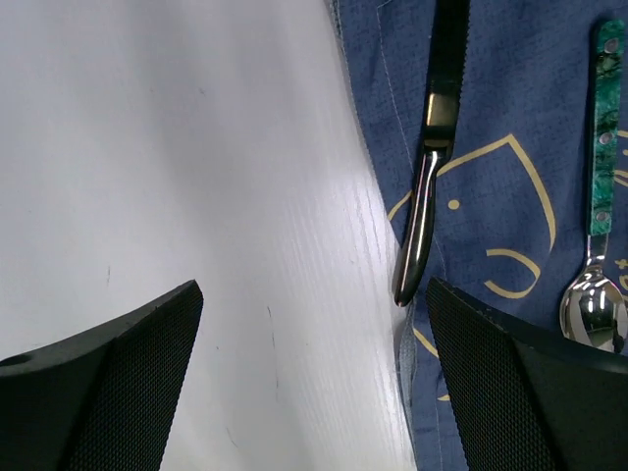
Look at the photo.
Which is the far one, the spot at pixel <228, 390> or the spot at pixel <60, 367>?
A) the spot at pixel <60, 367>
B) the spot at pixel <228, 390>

B) the spot at pixel <228, 390>

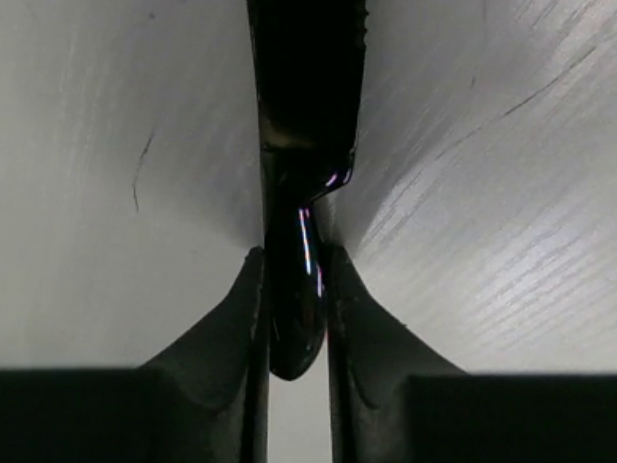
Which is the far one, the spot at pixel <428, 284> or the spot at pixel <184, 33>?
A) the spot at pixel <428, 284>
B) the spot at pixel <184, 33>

A) the spot at pixel <428, 284>

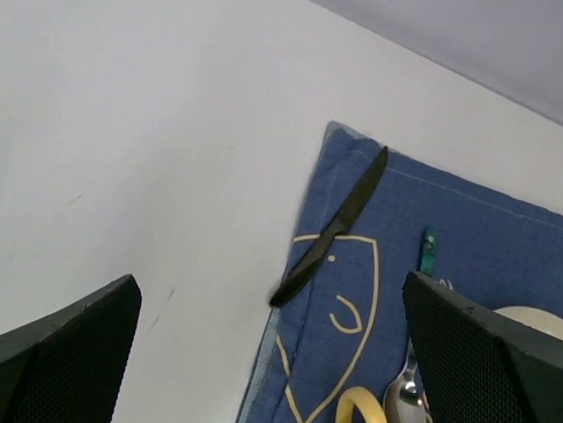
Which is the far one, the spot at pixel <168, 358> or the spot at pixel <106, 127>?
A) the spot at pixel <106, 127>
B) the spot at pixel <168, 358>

A) the spot at pixel <106, 127>

